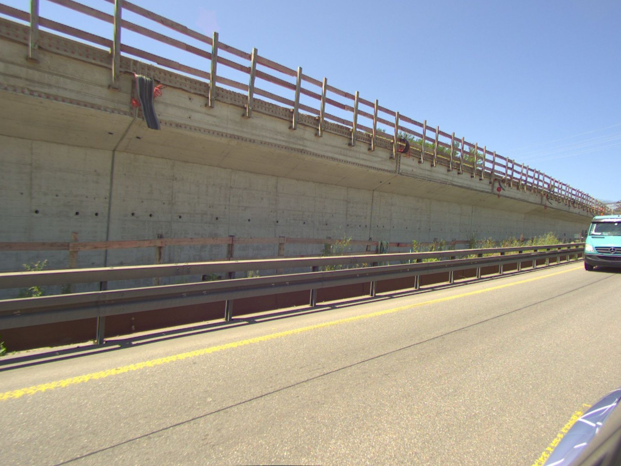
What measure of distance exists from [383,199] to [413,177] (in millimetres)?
1451

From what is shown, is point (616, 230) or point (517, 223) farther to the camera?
point (517, 223)

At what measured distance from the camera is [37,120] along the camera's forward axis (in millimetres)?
6940

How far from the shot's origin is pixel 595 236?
16.7 meters

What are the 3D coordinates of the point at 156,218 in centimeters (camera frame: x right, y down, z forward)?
(-380, -33, 924)

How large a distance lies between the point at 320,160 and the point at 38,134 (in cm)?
742

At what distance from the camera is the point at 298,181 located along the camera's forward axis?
41.5ft

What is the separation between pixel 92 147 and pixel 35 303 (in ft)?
11.6

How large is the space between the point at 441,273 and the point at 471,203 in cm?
1126

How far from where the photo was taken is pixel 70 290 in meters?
6.64

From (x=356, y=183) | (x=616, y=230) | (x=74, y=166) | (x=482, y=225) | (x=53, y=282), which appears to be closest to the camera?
(x=53, y=282)

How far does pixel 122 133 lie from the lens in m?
8.03

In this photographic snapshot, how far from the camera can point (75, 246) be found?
6.58 meters

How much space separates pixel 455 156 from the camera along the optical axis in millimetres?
18205

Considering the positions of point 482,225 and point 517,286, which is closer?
point 517,286

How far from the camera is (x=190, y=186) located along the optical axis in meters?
9.86

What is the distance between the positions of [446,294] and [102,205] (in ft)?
26.9

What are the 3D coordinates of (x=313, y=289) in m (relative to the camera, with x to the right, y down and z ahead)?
(0.05, 1.07, 7.72)

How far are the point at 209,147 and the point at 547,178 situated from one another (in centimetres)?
2750

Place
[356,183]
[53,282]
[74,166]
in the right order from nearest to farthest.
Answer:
1. [53,282]
2. [74,166]
3. [356,183]

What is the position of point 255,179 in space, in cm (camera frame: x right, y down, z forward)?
(-166, -154, 1138)

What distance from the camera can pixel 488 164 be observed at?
20.9m

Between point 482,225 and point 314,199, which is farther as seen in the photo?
point 482,225
